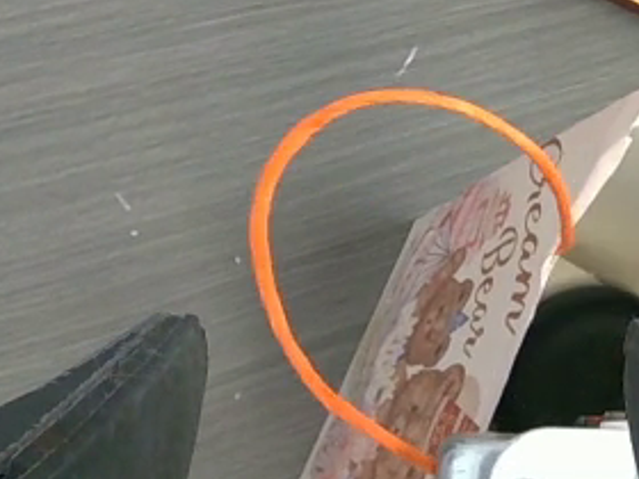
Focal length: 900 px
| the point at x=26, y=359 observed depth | 0.467 metres |
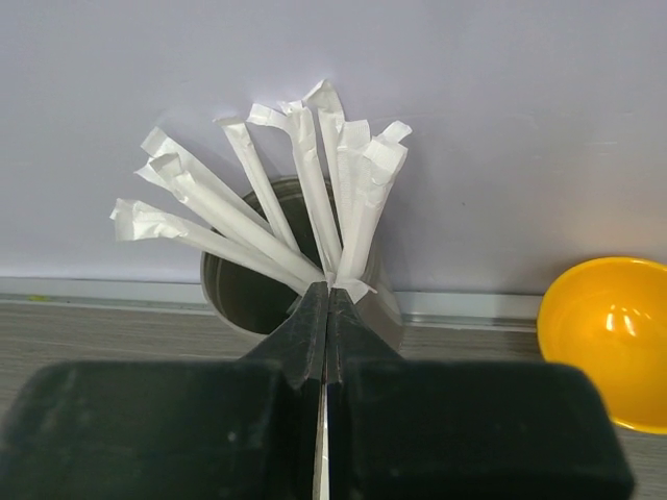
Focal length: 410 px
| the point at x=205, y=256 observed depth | 0.240 metres |
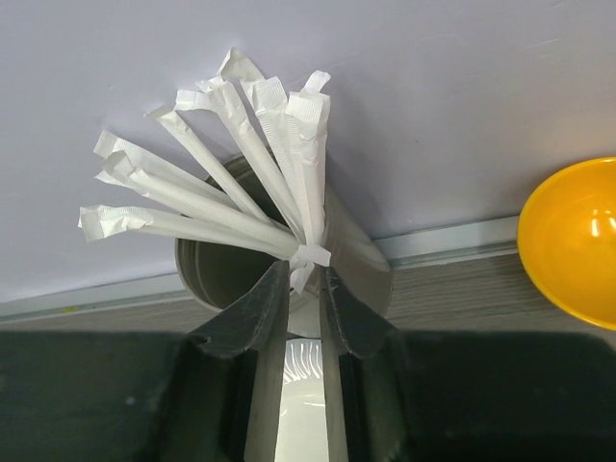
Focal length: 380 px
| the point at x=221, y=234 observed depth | 0.230 metres |
